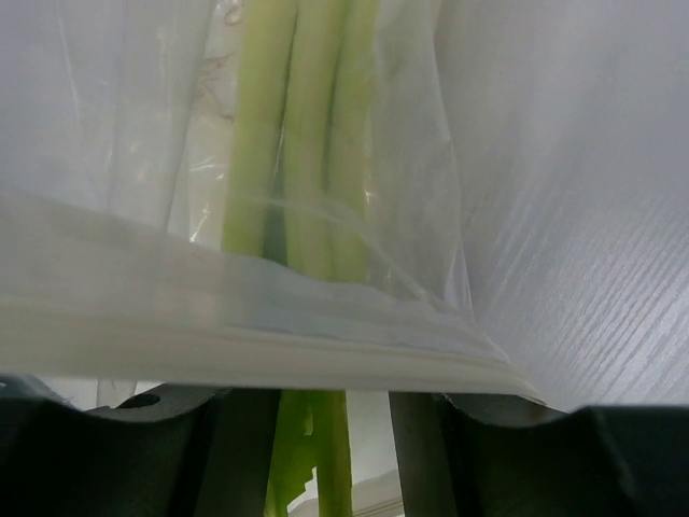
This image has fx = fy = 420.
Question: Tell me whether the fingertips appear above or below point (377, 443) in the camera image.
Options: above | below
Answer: above

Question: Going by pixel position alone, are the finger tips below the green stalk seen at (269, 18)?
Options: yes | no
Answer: yes

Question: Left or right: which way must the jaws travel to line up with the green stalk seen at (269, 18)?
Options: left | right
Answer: left

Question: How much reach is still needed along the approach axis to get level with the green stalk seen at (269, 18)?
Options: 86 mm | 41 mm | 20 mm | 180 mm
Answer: 86 mm

